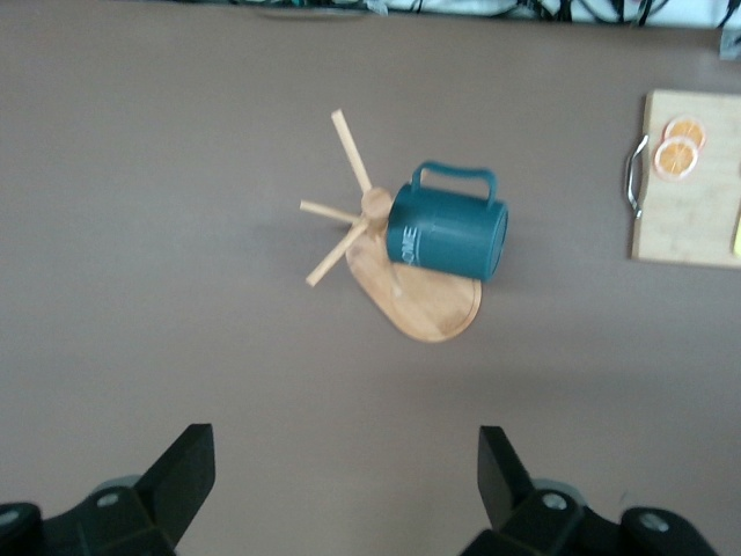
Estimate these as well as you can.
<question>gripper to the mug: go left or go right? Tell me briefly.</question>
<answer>Right for the mug.</answer>
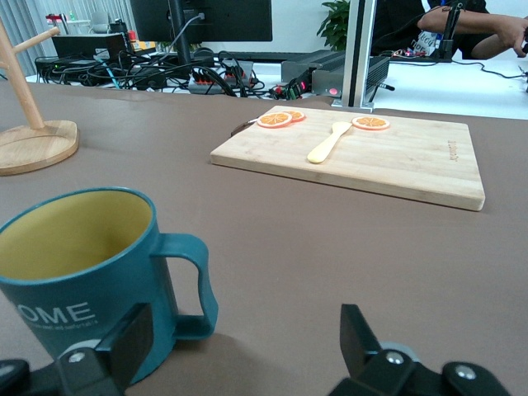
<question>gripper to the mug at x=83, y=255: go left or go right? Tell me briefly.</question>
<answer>Left for the mug.</answer>
